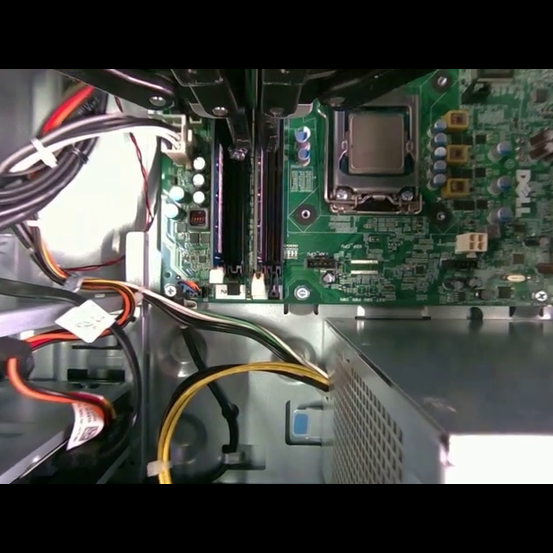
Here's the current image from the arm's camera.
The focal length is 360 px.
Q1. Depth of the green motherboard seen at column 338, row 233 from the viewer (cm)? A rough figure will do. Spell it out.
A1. Twenty centimetres

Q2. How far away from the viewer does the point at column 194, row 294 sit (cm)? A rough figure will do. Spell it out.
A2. Nineteen centimetres

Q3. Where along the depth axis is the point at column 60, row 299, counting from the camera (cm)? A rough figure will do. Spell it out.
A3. Thirteen centimetres

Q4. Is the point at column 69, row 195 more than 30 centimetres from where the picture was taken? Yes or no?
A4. No

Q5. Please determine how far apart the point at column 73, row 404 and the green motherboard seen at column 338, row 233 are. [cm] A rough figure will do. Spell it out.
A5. Fifteen centimetres

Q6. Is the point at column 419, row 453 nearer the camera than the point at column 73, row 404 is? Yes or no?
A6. Yes

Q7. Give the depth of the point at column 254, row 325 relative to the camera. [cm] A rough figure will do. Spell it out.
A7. Nineteen centimetres

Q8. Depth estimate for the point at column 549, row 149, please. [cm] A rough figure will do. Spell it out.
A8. Nineteen centimetres

